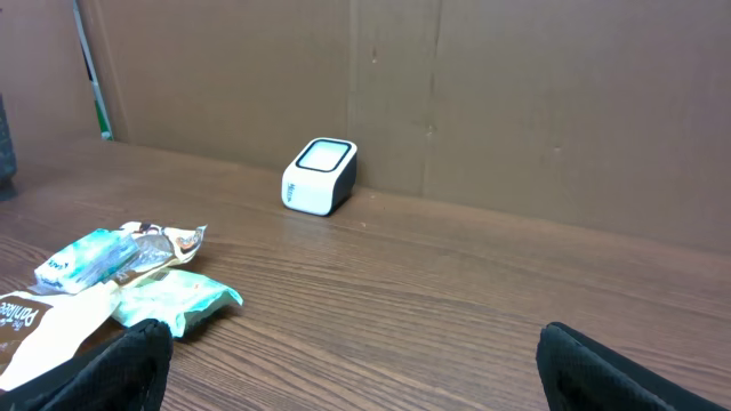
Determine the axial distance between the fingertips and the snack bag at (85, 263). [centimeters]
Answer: about 21.8 cm
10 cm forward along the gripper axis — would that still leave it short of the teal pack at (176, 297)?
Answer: yes
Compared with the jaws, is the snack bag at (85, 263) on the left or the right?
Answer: left
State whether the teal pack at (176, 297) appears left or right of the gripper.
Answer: left
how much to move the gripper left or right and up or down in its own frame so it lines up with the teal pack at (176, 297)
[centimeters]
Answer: left by 17.5 cm, down by 15.1 cm
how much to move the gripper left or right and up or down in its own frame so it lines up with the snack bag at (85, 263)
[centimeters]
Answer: left by 26.3 cm, down by 12.3 cm
